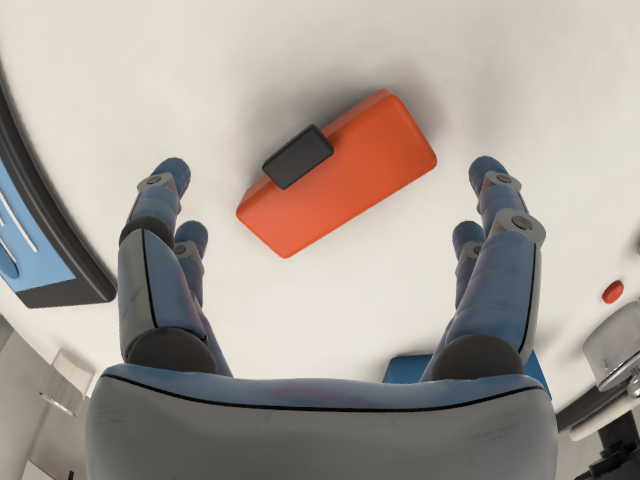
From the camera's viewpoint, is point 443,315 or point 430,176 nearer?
point 430,176

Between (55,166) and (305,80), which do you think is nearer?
(305,80)

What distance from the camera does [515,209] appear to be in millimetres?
77

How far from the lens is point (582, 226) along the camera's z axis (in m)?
0.201

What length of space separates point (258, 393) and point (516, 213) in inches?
3.38

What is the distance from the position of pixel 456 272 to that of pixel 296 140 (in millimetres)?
100

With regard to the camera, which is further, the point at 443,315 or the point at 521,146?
the point at 443,315

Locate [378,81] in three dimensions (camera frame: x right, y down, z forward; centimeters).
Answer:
(3.5, -9.4, 15.0)

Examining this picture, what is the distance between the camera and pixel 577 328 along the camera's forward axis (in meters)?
0.314

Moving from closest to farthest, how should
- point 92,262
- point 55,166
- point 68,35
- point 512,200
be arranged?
1. point 512,200
2. point 68,35
3. point 55,166
4. point 92,262

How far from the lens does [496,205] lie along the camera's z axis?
8.3 cm

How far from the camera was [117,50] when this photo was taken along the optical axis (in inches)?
5.16

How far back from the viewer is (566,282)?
0.817 feet

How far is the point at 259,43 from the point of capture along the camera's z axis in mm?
138

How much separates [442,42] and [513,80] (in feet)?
0.184

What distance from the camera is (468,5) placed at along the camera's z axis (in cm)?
11.3

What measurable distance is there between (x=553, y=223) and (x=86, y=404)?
8.098 feet

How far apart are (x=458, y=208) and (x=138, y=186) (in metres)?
0.206

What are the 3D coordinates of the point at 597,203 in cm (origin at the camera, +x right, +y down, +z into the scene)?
(26.8, -3.5, 18.4)

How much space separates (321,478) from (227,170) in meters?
0.194

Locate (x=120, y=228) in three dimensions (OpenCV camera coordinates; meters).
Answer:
(-0.187, -0.011, 0.225)

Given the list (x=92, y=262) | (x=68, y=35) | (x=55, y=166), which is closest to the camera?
(x=68, y=35)

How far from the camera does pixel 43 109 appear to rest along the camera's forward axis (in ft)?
0.486
